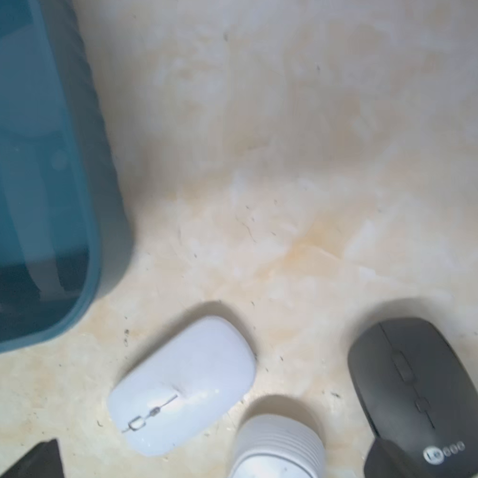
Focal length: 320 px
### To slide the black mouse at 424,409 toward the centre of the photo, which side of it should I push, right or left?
Right.

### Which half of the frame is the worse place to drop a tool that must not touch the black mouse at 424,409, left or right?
Right.

